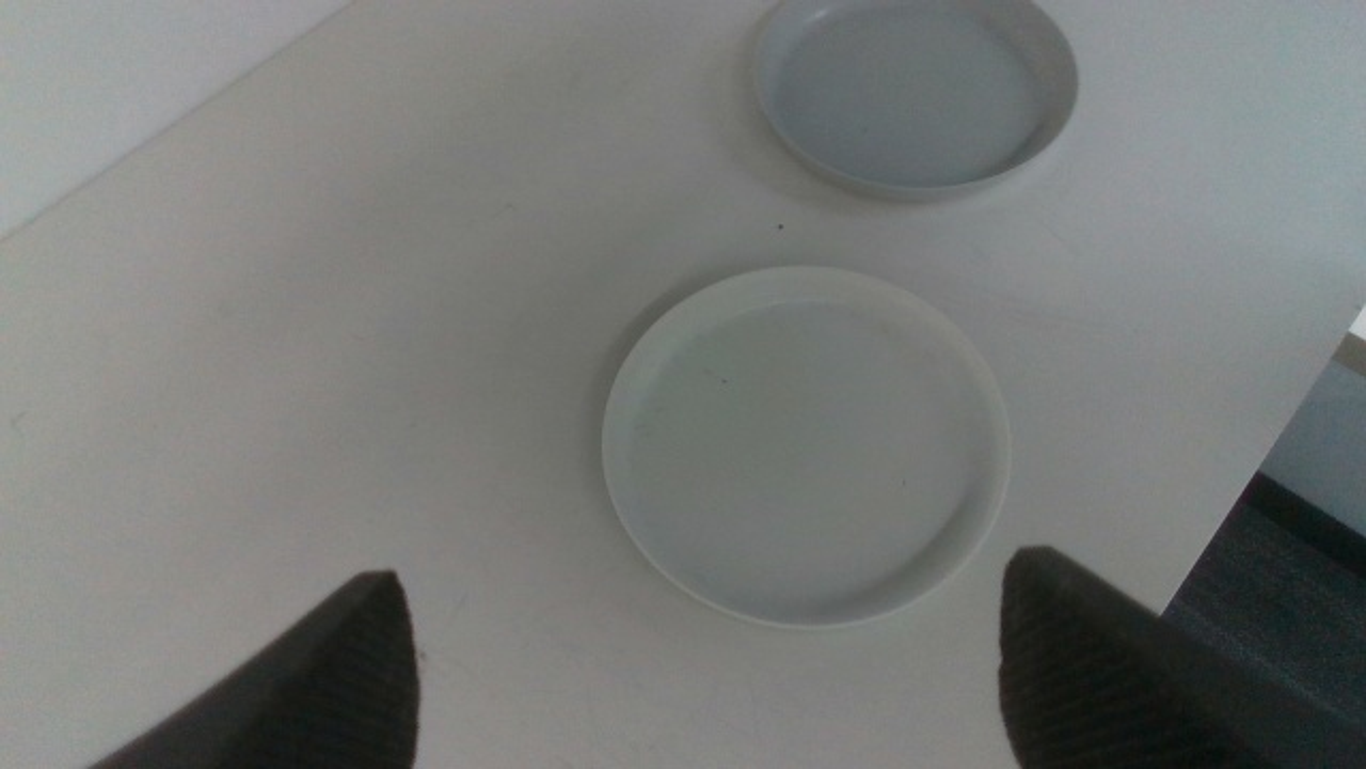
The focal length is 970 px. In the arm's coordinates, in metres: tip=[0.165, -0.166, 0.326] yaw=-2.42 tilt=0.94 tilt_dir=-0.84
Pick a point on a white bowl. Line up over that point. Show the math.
White bowl: pixel (809, 441)
Spot straight below the gripper: below the image
Error right in the image ≈ 0.053 m
Error up in the image ≈ 0.197 m
Image right, in the arm's axes = (cos(yaw), sin(yaw)) = (cos(-2.42), sin(-2.42)) = (-0.751, -0.661)
Image up, in the arm's axes = (-sin(yaw), cos(yaw)) = (0.661, -0.751)
Move = error right * image right + error up * image up = 0.053 * (-0.751, -0.661) + 0.197 * (0.661, -0.751) = (0.090, -0.183) m
Target = tip + move = (0.165, -0.166) + (0.090, -0.183) = (0.255, -0.349) m
Length of the move = sqrt(0.090^2 + (-0.183)^2) = 0.204 m
Lined up before moving (within 0.02 m)? 0.204 >= 0.02, so no
